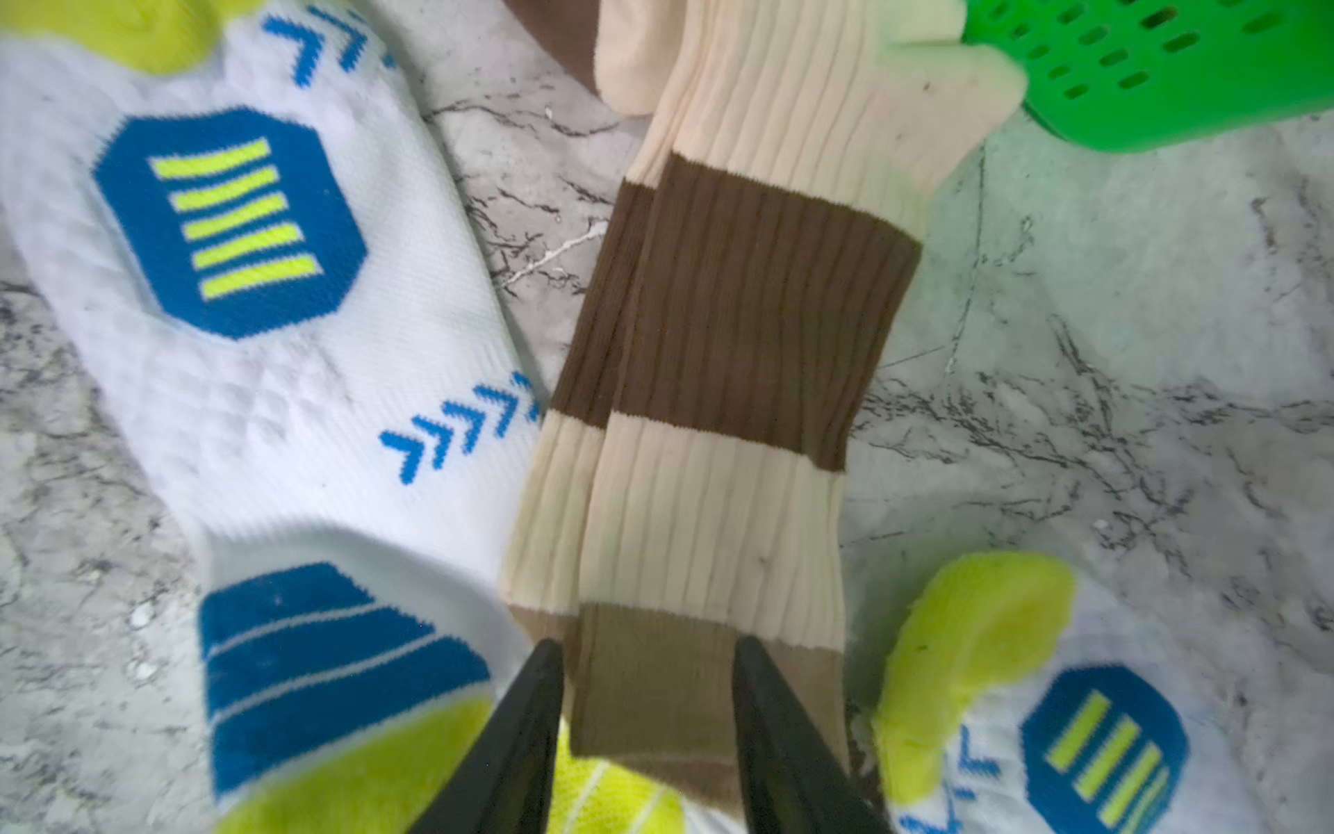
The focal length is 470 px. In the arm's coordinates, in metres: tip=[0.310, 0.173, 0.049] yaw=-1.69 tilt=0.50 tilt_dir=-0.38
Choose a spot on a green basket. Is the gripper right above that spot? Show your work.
Green basket: at (1146, 74)
Spot straight below the gripper: (647, 649)
Error right in the picture ≈ 0.116 m
Error up in the picture ≈ 0.125 m
Picture right, in the arm's axes = (cos(yaw), sin(yaw)) = (cos(-1.69), sin(-1.69)) = (-0.119, -0.993)
Picture up, in the arm's axes = (-sin(yaw), cos(yaw)) = (0.993, -0.119)
Move = error right × picture right + error up × picture up = 0.116 × (-0.119, -0.993) + 0.125 × (0.993, -0.119) = (0.110, -0.130) m
Target = tip + move = (0.310, 0.173) + (0.110, -0.130) = (0.420, 0.043) m
Length of the move = √(0.110² + (-0.130)²) = 0.170 m
Lined up (within 0.02 m)? 0.170 ≥ 0.02, so no
